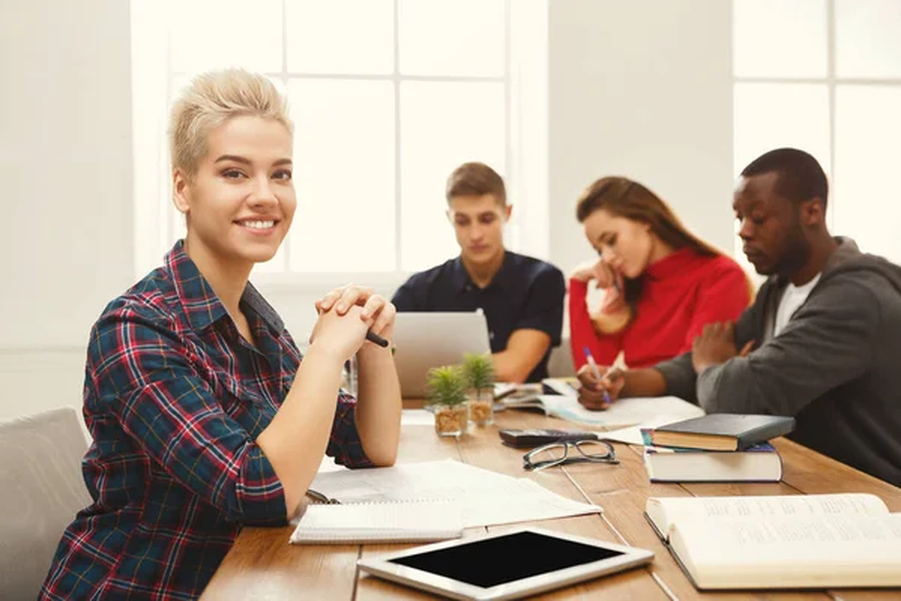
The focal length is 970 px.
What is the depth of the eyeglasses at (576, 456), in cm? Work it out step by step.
Edges: (523, 458), (615, 451)
Real size ~ 15.7 cm
Apparent size = sqrt((615 - 523)**2 + (458 - 451)**2) = 92 px
Distance = focal length * real size / apparent size = 970 * 15.7 / 92 = 165.5 cm
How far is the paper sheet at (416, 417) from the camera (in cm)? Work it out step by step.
Edges: (401, 416), (434, 417)
Real size ~ 7.4 cm
Apparent size = sqrt((434 - 401)**2 + (417 - 416)**2) = 33 px
Distance = focal length * real size / apparent size = 970 * 7.4 / 33 = 217.5 cm
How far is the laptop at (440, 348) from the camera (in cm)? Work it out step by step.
Edges: (392, 352), (490, 352)
Real size ~ 24.2 cm
Apparent size = 490 - 392 = 98 px
Distance = focal length * real size / apparent size = 970 * 24.2 / 98 = 239.5 cm
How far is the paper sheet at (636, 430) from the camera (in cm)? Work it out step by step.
Edges: (607, 440), (688, 418)
Real size ~ 15.9 cm
Apparent size = sqrt((688 - 607)**2 + (440 - 418)**2) = 84 px
Distance = focal length * real size / apparent size = 970 * 15.9 / 84 = 183.6 cm
